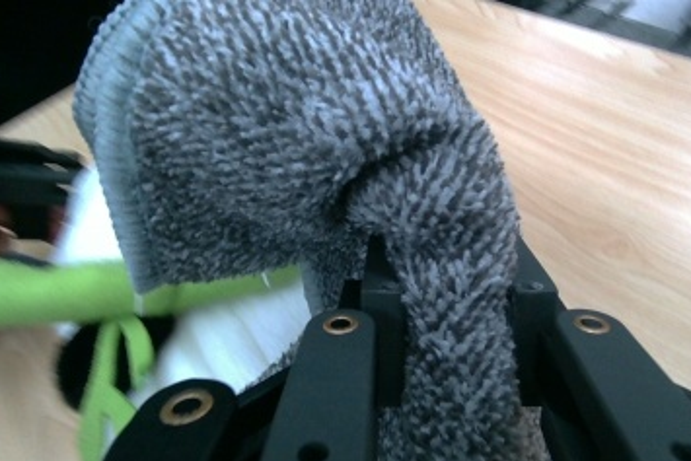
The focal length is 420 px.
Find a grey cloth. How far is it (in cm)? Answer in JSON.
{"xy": [285, 131], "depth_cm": 7.6}
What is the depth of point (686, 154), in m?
0.274
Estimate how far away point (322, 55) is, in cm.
7.4
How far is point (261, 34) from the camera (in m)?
0.074
